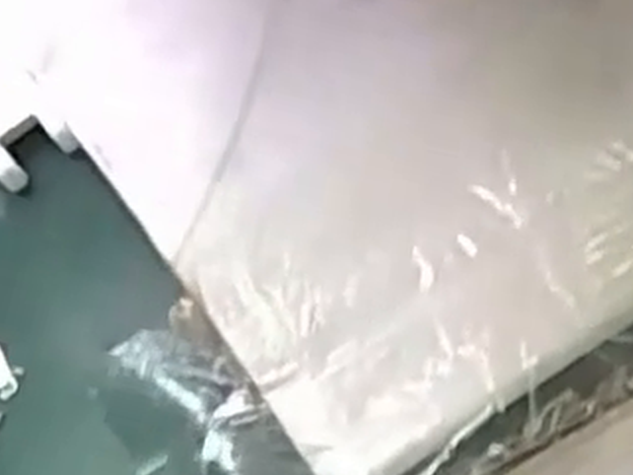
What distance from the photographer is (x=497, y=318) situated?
0.547 meters

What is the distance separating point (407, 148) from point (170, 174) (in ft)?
0.350

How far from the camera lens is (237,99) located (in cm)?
56.2

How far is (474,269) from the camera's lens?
551 millimetres

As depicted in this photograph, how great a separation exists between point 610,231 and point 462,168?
0.073m

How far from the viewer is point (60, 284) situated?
22.63 inches

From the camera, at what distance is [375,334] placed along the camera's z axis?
1.804ft

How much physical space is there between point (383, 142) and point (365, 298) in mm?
72

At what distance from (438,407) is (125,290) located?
15.0 cm

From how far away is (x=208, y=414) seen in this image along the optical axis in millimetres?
557

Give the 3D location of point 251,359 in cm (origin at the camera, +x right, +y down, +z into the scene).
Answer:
(-2.7, 5.3, 54.7)

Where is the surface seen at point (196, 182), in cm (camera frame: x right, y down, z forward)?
(-5.3, -2.5, 55.5)

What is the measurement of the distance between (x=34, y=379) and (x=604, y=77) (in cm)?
29.2

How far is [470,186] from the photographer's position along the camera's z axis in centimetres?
56.0

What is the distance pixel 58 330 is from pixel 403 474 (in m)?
0.166

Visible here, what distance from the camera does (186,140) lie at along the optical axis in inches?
21.96

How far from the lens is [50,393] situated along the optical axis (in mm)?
567

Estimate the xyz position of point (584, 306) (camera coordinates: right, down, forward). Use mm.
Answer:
(119, 31, 544)
